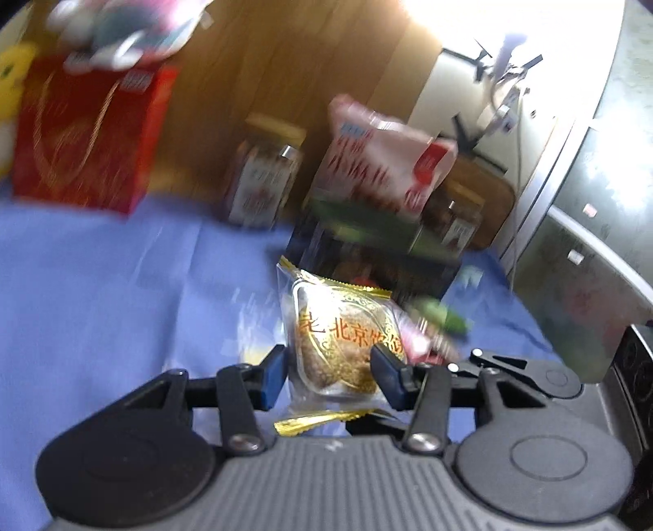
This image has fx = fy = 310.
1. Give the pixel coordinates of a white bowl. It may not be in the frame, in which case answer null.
null
2. Depth to the pink bag at pixel (388, 163), please. Report lengths in cm. Digits only. It may not be in the frame, in which case answer null.
45.5
3. Locate a dark box and estimate the distance from the camera (cm). It may not be in the frame, in which case answer null.
(326, 249), 31.4cm
